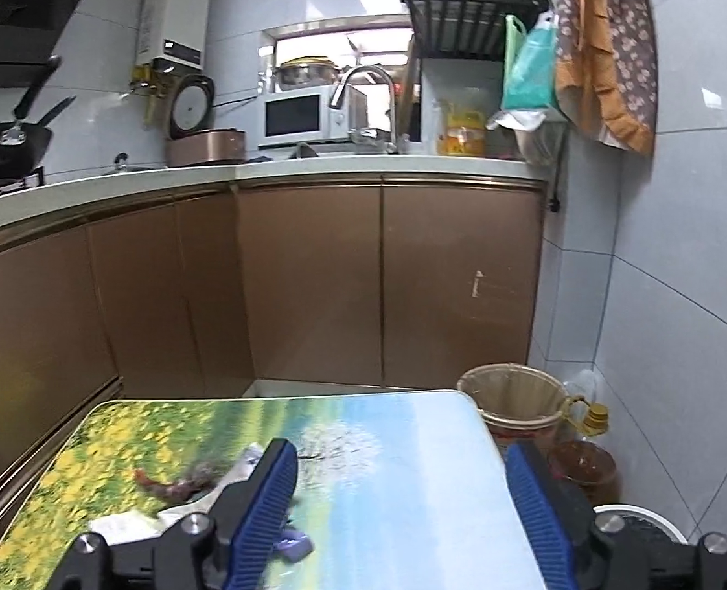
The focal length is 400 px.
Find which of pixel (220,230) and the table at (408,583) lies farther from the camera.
pixel (220,230)
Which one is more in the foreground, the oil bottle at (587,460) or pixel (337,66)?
oil bottle at (587,460)
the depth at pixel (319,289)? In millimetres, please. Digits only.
1202
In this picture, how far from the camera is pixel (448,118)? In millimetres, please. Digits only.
1431
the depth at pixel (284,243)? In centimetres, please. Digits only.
118.0
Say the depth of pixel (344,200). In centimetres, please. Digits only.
111.1
